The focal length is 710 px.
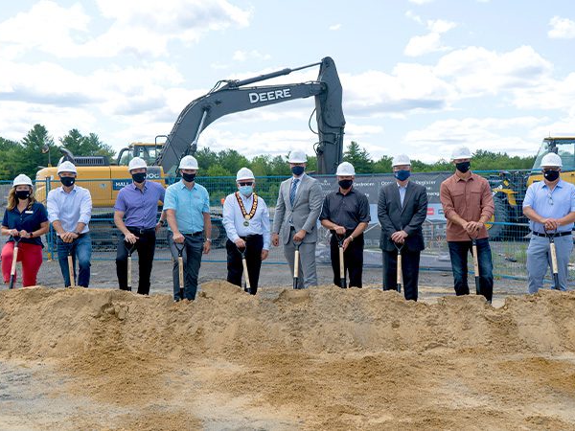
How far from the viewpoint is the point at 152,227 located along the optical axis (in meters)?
8.78

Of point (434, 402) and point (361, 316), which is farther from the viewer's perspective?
point (361, 316)

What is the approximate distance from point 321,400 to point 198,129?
12881 millimetres

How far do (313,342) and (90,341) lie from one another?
2.30m

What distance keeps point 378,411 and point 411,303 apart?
263cm

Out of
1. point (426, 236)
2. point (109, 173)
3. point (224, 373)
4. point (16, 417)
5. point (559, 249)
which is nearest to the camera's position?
point (16, 417)

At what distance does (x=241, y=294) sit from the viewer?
7881 millimetres

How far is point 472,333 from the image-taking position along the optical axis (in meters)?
7.46

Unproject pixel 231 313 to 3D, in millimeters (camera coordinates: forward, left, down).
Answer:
(7636, 601, 1052)

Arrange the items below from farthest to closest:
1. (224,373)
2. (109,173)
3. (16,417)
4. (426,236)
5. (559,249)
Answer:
(109,173), (426,236), (559,249), (224,373), (16,417)

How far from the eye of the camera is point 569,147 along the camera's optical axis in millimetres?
19589

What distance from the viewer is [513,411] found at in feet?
17.5

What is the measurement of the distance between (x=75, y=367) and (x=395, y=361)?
305 cm

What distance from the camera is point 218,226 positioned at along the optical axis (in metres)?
17.1

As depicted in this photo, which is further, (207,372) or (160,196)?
(160,196)

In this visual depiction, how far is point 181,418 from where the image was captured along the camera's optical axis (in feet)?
17.2

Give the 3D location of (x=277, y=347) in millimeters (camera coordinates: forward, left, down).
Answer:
(7317, 103, 1353)

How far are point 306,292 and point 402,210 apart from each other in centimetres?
166

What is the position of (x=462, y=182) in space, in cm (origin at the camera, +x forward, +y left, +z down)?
(847, -208, -39)

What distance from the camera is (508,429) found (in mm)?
4911

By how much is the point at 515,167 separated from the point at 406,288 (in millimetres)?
42964

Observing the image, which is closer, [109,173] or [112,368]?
[112,368]

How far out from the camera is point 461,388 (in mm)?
5978
